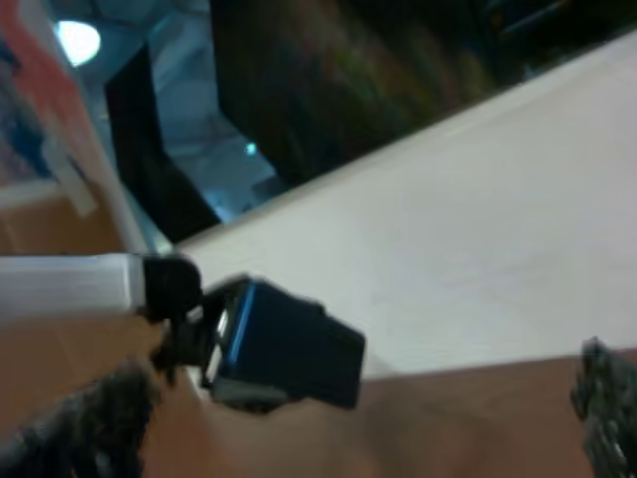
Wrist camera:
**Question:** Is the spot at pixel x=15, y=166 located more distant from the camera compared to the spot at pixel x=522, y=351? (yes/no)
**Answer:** Yes

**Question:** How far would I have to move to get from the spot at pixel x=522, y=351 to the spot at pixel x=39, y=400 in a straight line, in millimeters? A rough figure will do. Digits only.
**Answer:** 819

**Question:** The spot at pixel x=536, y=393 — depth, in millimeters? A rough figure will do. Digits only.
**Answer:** 509

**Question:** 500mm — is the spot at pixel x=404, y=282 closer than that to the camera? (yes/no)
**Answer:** No

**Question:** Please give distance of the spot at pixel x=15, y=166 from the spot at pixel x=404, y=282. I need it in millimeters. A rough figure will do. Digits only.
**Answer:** 779

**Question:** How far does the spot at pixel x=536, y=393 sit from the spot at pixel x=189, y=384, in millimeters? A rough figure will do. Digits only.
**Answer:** 880

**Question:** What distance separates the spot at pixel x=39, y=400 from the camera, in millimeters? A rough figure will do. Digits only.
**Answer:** 787

